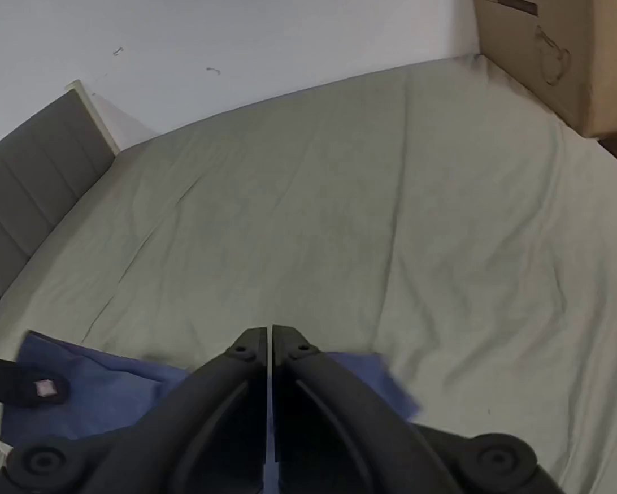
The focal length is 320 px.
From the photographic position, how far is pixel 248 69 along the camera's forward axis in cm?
97.3

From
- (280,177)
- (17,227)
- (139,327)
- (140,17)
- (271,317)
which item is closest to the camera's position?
(271,317)

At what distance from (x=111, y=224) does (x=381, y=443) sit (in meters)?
0.855

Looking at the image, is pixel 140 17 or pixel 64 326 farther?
pixel 140 17

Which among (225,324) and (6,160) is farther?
(6,160)

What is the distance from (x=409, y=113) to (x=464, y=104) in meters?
0.138

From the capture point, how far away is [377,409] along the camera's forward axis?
2.73 inches

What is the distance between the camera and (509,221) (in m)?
0.401

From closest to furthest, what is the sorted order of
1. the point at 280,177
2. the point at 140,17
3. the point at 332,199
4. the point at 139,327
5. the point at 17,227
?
the point at 139,327
the point at 332,199
the point at 280,177
the point at 17,227
the point at 140,17

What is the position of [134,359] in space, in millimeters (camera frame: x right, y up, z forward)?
(-235, -165, 390)

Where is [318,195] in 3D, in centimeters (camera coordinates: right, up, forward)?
(1.8, 9.1, 56.5)

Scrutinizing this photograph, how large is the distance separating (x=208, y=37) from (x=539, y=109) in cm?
101.0

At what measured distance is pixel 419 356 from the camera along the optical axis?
12.81 inches

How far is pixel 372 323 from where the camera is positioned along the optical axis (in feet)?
1.211

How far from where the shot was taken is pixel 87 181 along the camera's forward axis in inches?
40.41

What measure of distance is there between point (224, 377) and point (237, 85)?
1139mm

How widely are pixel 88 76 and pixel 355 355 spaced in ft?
4.542

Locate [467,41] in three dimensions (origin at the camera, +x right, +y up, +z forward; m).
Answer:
(0.565, 0.658, 0.851)

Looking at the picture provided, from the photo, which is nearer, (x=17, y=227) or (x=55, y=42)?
(x=17, y=227)

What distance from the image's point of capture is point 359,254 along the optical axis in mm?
446

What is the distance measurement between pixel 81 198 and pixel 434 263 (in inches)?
44.97

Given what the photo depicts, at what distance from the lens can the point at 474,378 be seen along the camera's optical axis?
0.289m

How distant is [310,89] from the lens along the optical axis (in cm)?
98.4
